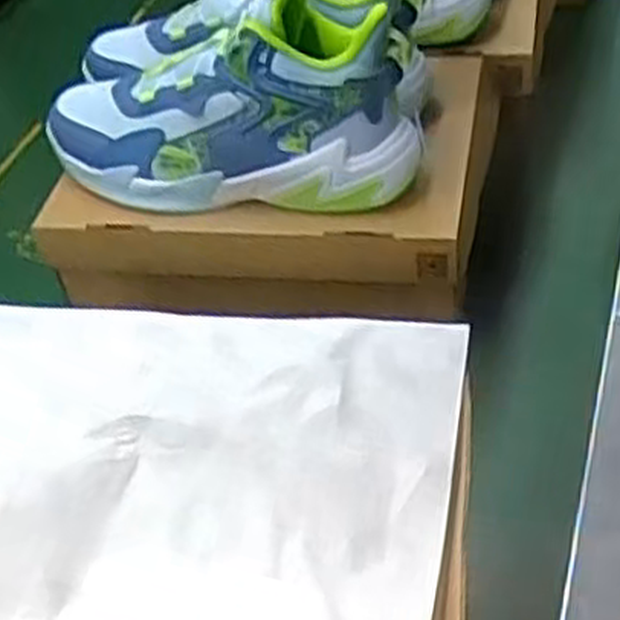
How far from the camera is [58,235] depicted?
2.423 ft

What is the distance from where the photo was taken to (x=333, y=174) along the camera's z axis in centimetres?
68.9

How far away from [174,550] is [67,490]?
64 millimetres

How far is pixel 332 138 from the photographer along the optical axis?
0.680 meters

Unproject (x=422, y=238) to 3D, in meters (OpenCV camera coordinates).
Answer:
(0.079, -0.049, 0.685)

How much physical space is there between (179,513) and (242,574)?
0.045m

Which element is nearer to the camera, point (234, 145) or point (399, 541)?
point (399, 541)

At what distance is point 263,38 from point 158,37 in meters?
0.187

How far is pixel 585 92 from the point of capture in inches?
41.29

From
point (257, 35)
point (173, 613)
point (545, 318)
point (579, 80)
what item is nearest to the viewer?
point (173, 613)

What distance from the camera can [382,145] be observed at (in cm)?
69.2

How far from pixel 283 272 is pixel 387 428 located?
0.807 ft

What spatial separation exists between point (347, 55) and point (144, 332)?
0.240 meters

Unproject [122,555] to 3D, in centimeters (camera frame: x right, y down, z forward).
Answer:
(-9.0, 11.9, 47.2)

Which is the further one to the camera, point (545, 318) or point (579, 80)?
point (579, 80)

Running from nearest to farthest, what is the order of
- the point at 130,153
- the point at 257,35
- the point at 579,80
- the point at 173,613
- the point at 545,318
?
the point at 173,613, the point at 257,35, the point at 130,153, the point at 545,318, the point at 579,80

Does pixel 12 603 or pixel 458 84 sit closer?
pixel 12 603

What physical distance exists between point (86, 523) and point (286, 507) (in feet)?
0.325

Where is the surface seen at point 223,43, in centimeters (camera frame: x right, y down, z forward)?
(-5.9, -18.3, 68.7)

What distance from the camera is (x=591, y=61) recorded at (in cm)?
107.7

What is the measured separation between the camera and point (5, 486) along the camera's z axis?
1.599ft

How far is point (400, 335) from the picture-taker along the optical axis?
51.5cm

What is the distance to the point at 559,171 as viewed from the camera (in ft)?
3.187
